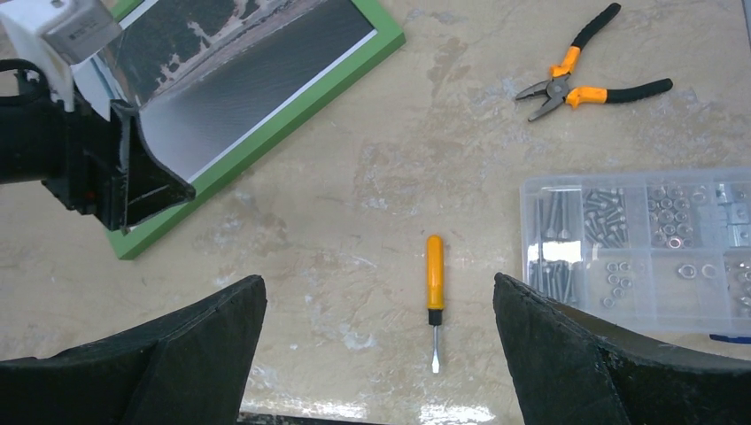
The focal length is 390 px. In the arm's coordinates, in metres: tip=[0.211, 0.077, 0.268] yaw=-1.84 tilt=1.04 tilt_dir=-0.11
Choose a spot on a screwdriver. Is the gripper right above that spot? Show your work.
Screwdriver: at (434, 241)
Going straight down, the gripper lands at: (440, 293)
Error right in the picture ≈ -0.005 m
Error up in the picture ≈ 0.052 m
Picture right, in the arm's axes = (cos(yaw), sin(yaw)) = (cos(-1.84), sin(-1.84)) = (-0.266, -0.964)
Picture up, in the arm's axes = (-sin(yaw), cos(yaw)) = (0.964, -0.266)
Move = error right * picture right + error up * picture up = -0.005 * (-0.266, -0.964) + 0.052 * (0.964, -0.266) = (0.051, -0.009) m
New position = tip + move = (0.211, 0.077) + (0.051, -0.009) = (0.262, 0.068) m
Length of the move = sqrt(0.051^2 + (-0.009)^2) = 0.052 m
Lined up (within 0.02 m)? 0.052 >= 0.02, so no
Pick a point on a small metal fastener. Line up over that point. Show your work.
Small metal fastener: at (686, 270)
Going straight down, the gripper lands at: (440, 293)
Error right in the picture ≈ 0.218 m
Error up in the picture ≈ 0.019 m
Picture right, in the arm's axes = (cos(yaw), sin(yaw)) = (cos(-1.84), sin(-1.84)) = (-0.266, -0.964)
Picture up, in the arm's axes = (-sin(yaw), cos(yaw)) = (0.964, -0.266)
Move = error right * picture right + error up * picture up = 0.218 * (-0.266, -0.964) + 0.019 * (0.964, -0.266) = (-0.040, -0.215) m
New position = tip + move = (0.211, 0.077) + (-0.040, -0.215) = (0.171, -0.138) m
Length of the move = sqrt((-0.040)^2 + (-0.215)^2) = 0.219 m
Lined up before the move (within 0.02 m)? 0.219 >= 0.02, so no
